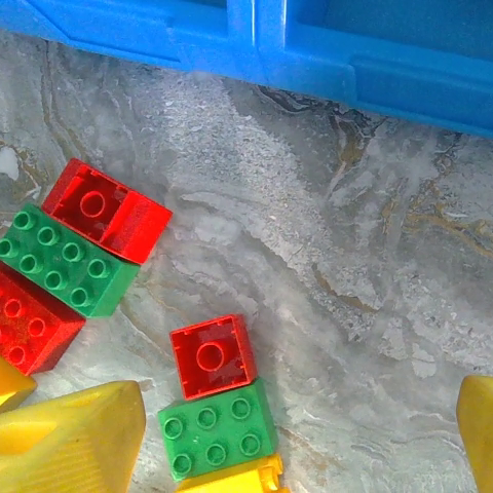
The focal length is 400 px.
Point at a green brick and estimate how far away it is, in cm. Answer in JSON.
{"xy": [80, 272], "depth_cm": 19.7}
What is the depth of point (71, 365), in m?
0.210
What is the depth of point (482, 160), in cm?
20.7
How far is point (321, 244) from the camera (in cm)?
20.8
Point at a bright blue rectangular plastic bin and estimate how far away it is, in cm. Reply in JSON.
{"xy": [385, 59], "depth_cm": 16.1}
